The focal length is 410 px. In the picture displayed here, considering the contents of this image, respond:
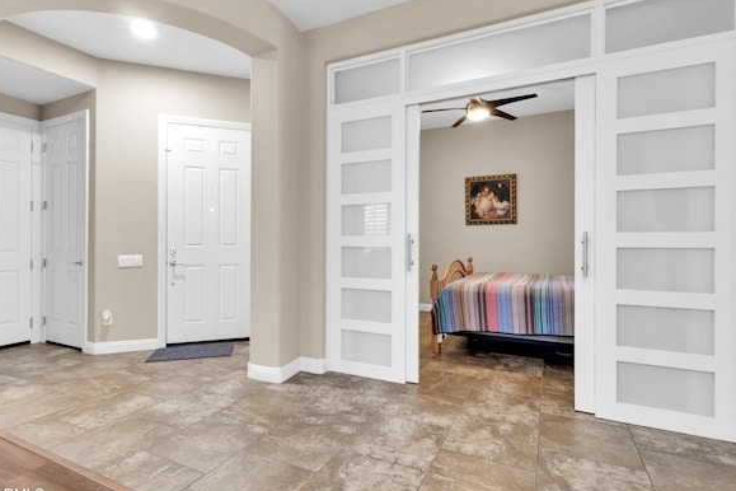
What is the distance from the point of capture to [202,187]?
14.8 ft

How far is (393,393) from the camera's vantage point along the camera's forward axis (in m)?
3.06

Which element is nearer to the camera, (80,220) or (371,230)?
(371,230)

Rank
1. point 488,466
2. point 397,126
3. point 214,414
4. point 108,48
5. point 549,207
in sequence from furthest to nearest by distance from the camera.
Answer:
point 549,207, point 108,48, point 397,126, point 214,414, point 488,466

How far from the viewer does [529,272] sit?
241 inches

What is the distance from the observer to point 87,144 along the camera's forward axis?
4171 mm

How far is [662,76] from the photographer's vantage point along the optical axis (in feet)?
8.17

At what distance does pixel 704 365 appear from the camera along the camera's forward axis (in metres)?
2.38

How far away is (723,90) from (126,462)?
3.83m

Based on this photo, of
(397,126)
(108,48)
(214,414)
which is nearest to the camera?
(214,414)

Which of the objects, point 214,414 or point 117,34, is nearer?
point 214,414

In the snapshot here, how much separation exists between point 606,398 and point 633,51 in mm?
2188

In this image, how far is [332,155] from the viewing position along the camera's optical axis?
3.51m

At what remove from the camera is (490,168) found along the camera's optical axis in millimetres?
6422

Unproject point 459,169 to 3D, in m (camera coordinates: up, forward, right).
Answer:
(1.23, 6.64, 1.49)

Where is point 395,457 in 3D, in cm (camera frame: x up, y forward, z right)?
(-112, 214, 15)

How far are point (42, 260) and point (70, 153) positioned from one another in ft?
4.26

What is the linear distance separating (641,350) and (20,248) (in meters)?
5.91

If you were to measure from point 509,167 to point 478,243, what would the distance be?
1259 mm

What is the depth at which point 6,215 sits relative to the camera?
4.34 m

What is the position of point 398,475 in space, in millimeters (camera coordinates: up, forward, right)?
(-1123, 1979, 148)

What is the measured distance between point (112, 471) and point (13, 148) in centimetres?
419

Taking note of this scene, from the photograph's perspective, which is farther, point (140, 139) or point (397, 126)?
point (140, 139)
